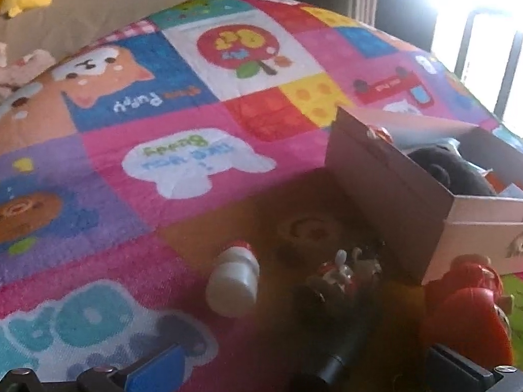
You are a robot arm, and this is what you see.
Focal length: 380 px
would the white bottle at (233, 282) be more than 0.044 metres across No.
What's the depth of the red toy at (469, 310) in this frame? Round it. It's roughly 15 centimetres from the lens.
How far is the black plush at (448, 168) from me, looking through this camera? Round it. 26 centimetres.
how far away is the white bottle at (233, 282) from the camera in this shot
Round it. Estimated at 19 centimetres.
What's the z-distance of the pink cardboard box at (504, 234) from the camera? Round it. The pink cardboard box at (504, 234) sits about 25 centimetres away.
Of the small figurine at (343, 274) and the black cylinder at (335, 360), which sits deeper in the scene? It's the small figurine.
